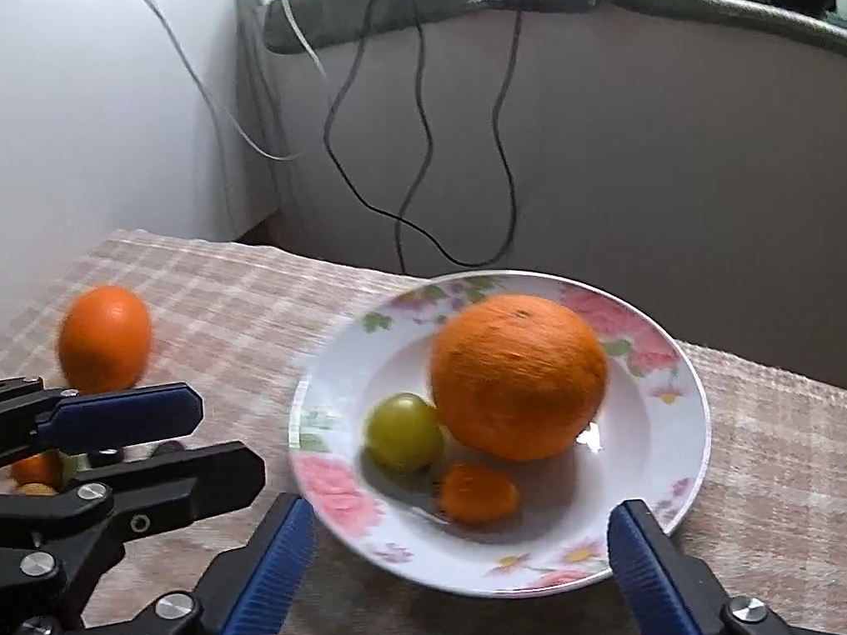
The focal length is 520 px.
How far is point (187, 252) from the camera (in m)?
0.395
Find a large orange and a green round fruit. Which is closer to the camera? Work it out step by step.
Large orange: pixel (519, 370), depth ≈ 18.2 cm
Green round fruit: pixel (403, 437), depth ≈ 20.3 cm
Comparison: 18.2 < 20.3
Answer: large orange
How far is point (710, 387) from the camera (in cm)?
25.3
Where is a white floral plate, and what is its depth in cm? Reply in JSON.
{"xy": [649, 437], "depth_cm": 21.0}
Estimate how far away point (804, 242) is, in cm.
44.7
